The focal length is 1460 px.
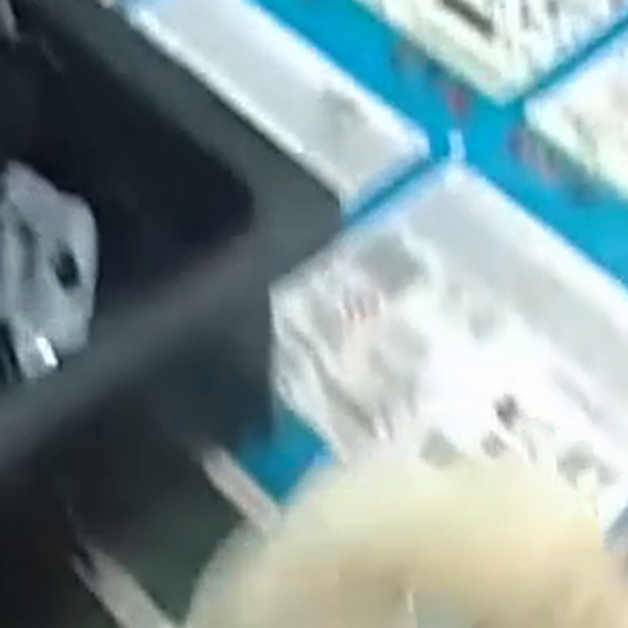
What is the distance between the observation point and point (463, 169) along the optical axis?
1.708 ft

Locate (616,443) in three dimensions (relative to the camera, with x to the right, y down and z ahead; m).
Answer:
(0.093, 0.040, 0.444)

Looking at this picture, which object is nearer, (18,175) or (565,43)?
(18,175)

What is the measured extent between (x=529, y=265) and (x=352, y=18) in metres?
0.14

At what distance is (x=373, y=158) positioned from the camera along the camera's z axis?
527mm

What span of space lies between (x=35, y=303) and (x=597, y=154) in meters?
0.22

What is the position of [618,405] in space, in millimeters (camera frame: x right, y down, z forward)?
(95, 29, 453)

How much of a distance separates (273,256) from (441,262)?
11.2 centimetres

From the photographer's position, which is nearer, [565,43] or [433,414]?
[433,414]

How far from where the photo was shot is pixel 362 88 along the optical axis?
0.55 m

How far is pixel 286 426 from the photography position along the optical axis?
459 mm

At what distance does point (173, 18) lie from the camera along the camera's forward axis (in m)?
0.58

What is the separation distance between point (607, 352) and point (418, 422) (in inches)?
2.59

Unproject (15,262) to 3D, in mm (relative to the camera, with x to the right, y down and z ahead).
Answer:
(-80, -13, 399)

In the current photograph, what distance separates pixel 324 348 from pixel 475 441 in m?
0.06

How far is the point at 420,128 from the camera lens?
0.53 meters

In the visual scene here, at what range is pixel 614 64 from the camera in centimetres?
54.5

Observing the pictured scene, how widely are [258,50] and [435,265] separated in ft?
0.41

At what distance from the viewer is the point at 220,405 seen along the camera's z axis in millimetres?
445

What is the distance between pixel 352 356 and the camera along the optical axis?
0.47 m
